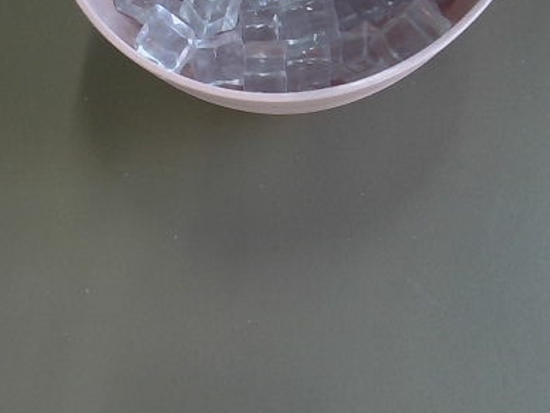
Estimate depth: the surface at (x=156, y=275). (Unit: millimetres) Tell me briefly. -> 337 mm.
Estimate depth: the surface at (x=398, y=74). (Unit: millimetres) Tell me briefly. -> 252 mm.
Estimate depth: the surface at (x=150, y=178). (Unit: millimetres) Tell me briefly. -> 346 mm.
